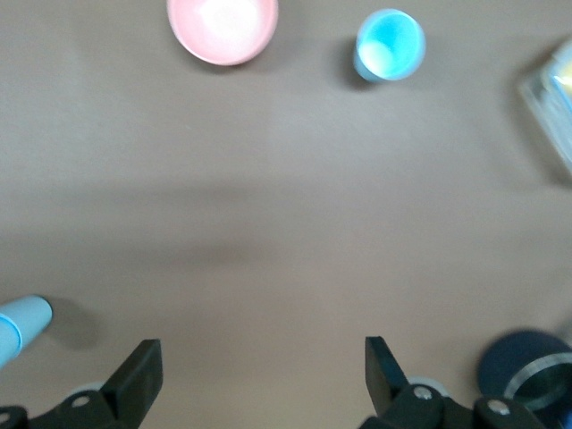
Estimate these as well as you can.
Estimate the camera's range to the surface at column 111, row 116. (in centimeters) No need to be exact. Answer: 51 centimeters
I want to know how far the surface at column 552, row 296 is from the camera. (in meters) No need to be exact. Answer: 0.56 meters
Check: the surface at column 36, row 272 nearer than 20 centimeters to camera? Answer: No
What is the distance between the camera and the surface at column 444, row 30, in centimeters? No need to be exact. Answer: 48 centimeters
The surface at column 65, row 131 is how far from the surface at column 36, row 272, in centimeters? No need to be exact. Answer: 24 centimeters
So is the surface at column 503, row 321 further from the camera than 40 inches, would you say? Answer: No
